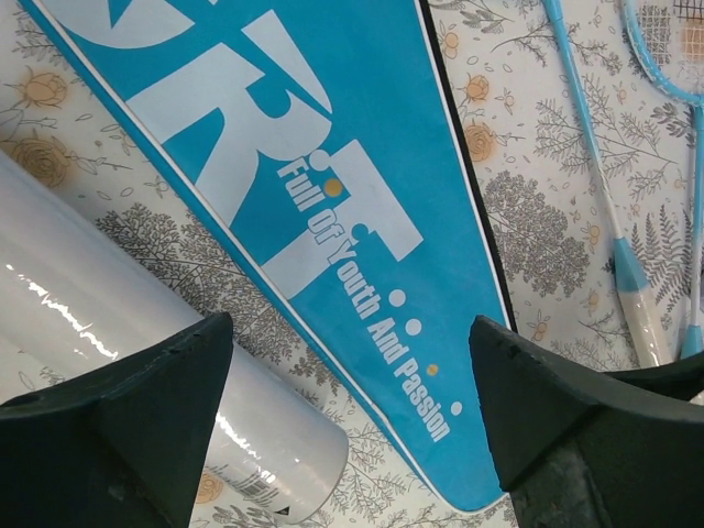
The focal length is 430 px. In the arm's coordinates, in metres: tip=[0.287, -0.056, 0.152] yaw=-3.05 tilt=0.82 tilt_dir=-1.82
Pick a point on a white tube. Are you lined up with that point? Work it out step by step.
White tube: pixel (81, 307)
Going straight down, the gripper lands at: (280, 277)
Offset right in the image: about -0.102 m
Offset up in the image: about -0.007 m
Image right, in the arm's axes = (cos(yaw), sin(yaw)) = (cos(-3.05), sin(-3.05)) = (-0.996, -0.091)
Image up, in the arm's axes = (-sin(yaw), cos(yaw)) = (0.091, -0.996)
Move = offset right * image right + offset up * image up = -0.102 * (-0.996, -0.091) + (-0.007) * (0.091, -0.996) = (0.101, 0.016) m
Target = tip + move = (0.287, -0.056) + (0.101, 0.016) = (0.388, -0.040) m
Distance to move = sqrt(0.101^2 + 0.016^2) = 0.102 m
Lined up (within 0.02 m)? 0.102 >= 0.02, so no
